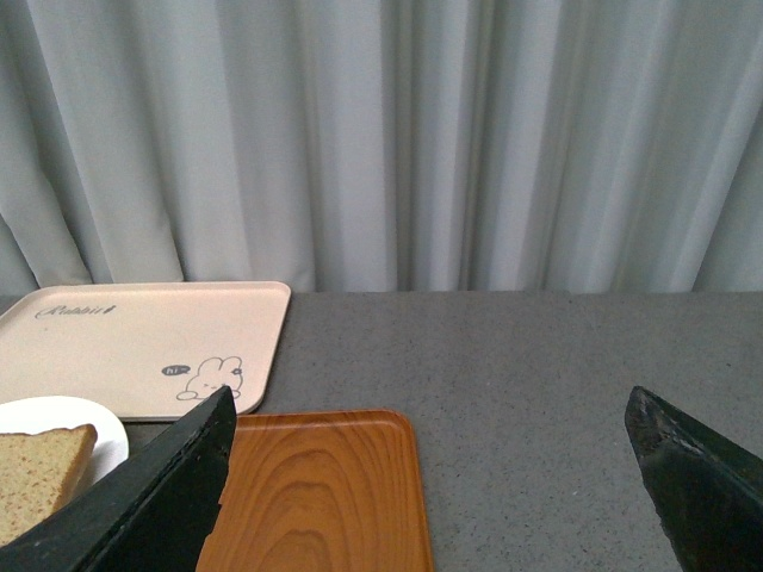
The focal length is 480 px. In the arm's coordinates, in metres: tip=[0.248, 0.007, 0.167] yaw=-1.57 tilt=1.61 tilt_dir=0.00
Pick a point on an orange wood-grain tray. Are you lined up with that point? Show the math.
Orange wood-grain tray: pixel (322, 497)
Spot straight below the gripper: below the picture
Offset right in the picture: about -0.065 m
Offset up in the picture: about 0.196 m
Picture right, in the arm's axes = (cos(yaw), sin(yaw)) = (cos(-1.57), sin(-1.57)) = (0.001, -1.000)
Picture up, in the arm's axes = (-sin(yaw), cos(yaw)) = (1.000, 0.001)
Move = offset right * picture right + offset up * picture up = -0.065 * (0.001, -1.000) + 0.196 * (1.000, 0.001) = (0.196, 0.065) m
New position = tip + move = (0.248, 0.007) + (0.196, 0.065) = (0.444, 0.072) m
Distance to move = sqrt(0.196^2 + 0.065^2) = 0.206 m
Lined up (within 0.02 m)? 0.206 >= 0.02, so no
